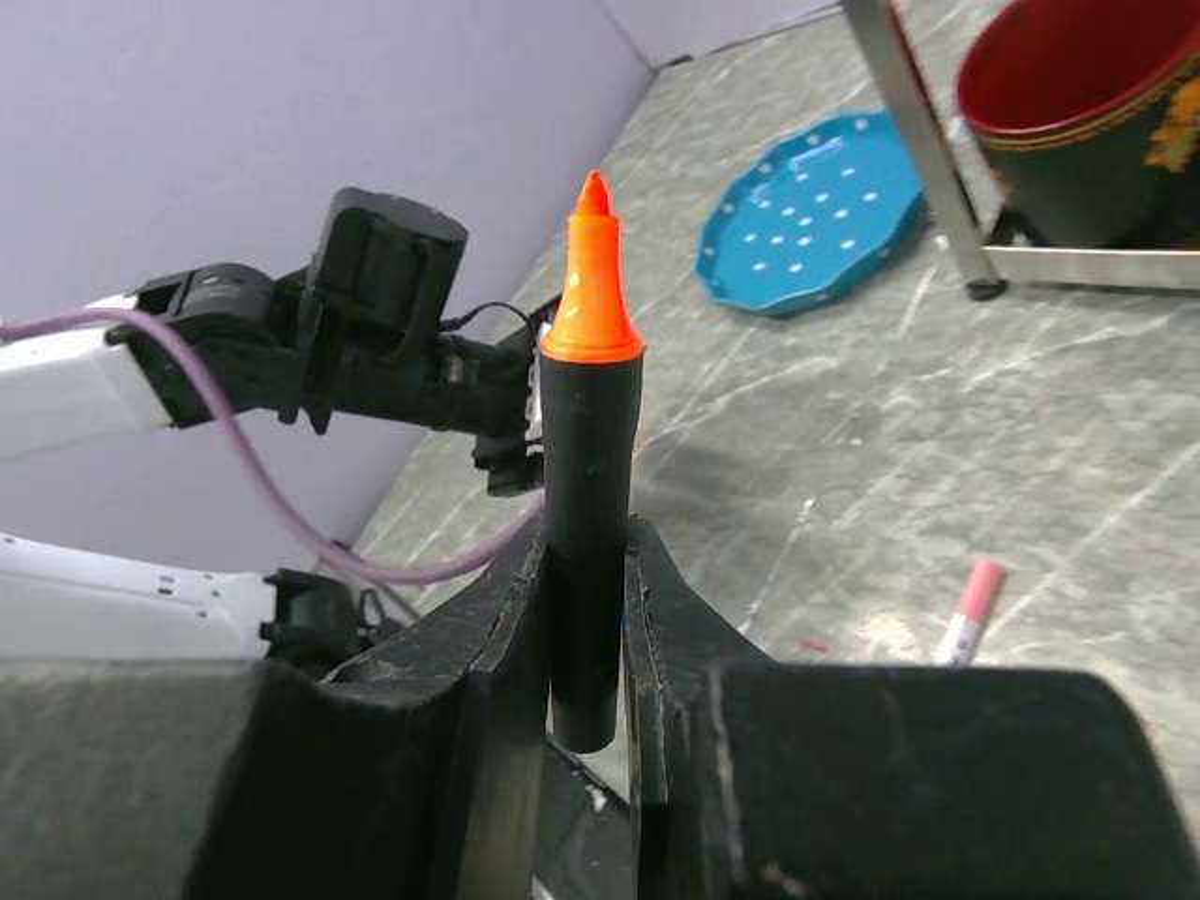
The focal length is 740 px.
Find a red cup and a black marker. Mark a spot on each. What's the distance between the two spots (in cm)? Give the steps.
Red cup: at (1088, 85), depth: about 37.2 cm
Black marker: at (587, 432), depth: about 11.4 cm
Offset in the image plane: about 30.6 cm
Depth offset = 37.2 - 11.4 = 25.8 cm
Total distance = sqrt(offset in the image plane^2 + depth offset^2) = sqrt(30.6^2 + 25.8^2) = 40.0 cm
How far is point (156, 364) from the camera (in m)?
0.353
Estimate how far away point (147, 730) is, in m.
0.033
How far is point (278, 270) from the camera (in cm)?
73.5
